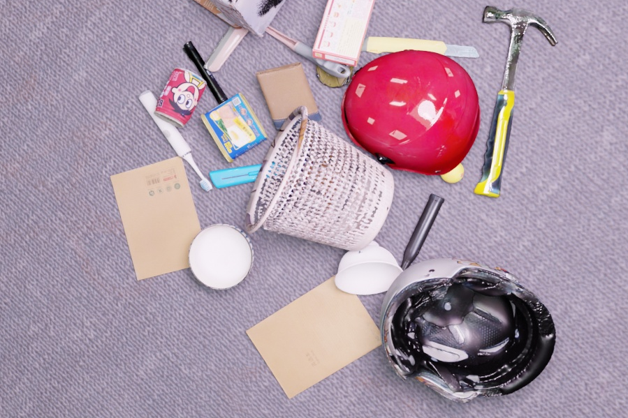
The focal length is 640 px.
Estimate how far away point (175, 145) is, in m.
1.18
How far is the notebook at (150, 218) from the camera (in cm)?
121.1
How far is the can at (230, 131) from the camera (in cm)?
116.1
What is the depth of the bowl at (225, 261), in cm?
116.2
